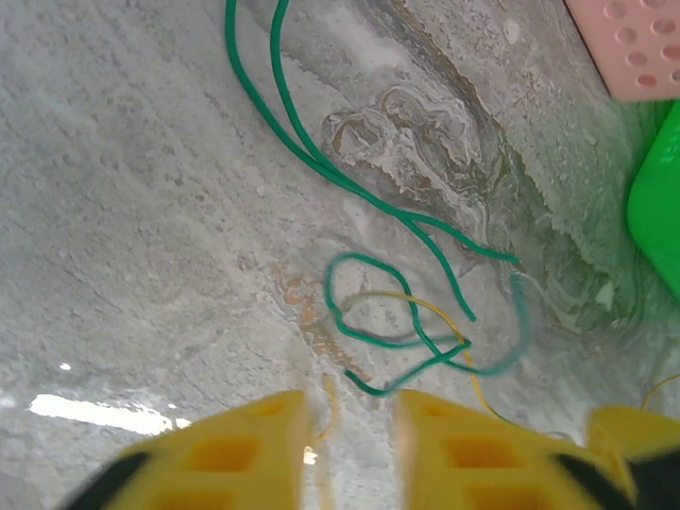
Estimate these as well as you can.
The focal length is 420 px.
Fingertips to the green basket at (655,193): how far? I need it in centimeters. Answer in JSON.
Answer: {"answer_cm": 24.1}
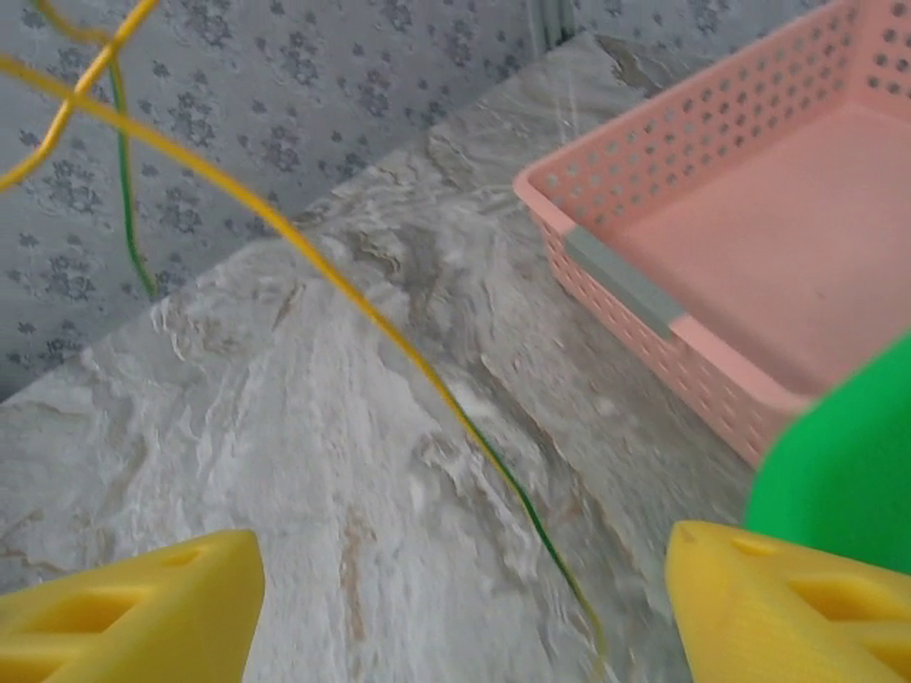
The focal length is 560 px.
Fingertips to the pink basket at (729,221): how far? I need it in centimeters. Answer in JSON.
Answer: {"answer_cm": 35.1}
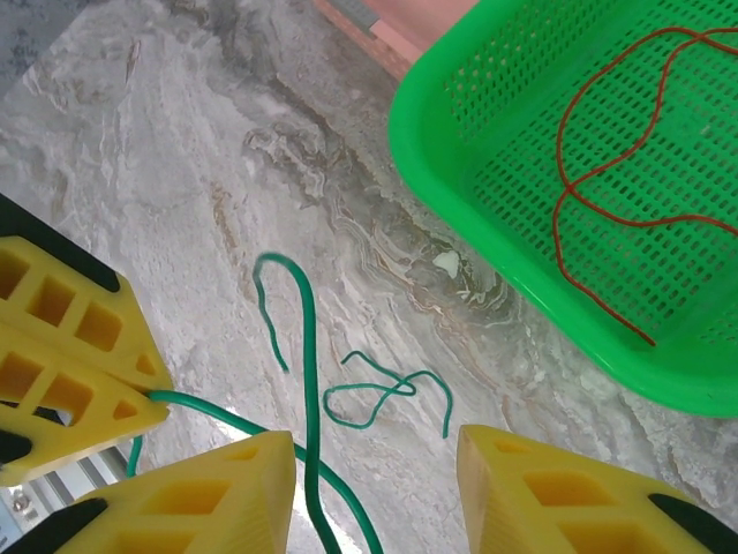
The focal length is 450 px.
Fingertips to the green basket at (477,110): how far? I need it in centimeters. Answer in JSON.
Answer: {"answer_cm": 29.5}
